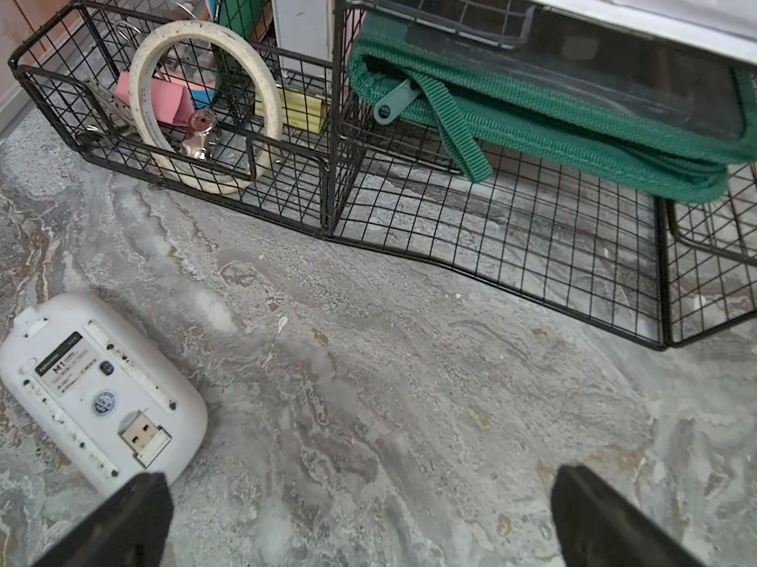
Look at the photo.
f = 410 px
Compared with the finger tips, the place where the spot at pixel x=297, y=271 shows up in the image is higher.
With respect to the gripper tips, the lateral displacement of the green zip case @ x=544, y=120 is 0.077 m to the right.
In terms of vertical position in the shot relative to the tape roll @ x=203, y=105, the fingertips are further down.
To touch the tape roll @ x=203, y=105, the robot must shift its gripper 0.108 m to the left, 0.045 m up and 0.229 m forward.
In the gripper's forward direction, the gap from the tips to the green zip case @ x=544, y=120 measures 0.115 m.
